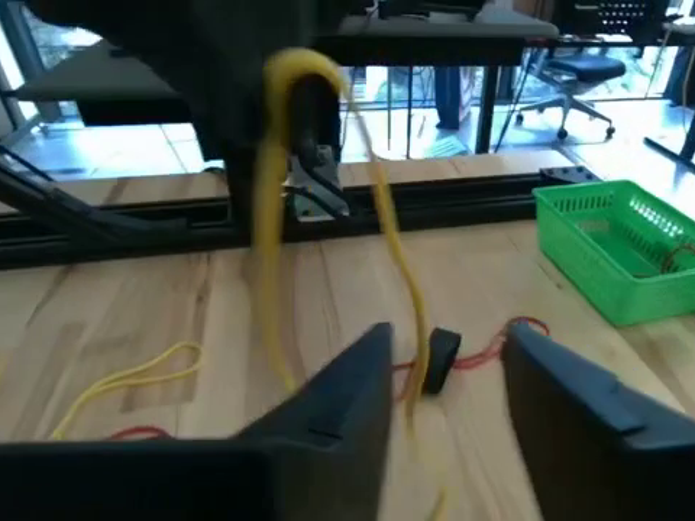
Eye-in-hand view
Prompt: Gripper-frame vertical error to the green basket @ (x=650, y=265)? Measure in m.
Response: down 0.101

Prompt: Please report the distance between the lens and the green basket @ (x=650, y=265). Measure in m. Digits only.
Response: 0.435

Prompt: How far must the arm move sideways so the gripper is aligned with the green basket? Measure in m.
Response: right 0.213

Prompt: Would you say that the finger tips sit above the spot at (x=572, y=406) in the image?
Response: yes

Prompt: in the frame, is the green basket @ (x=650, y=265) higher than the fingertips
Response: yes

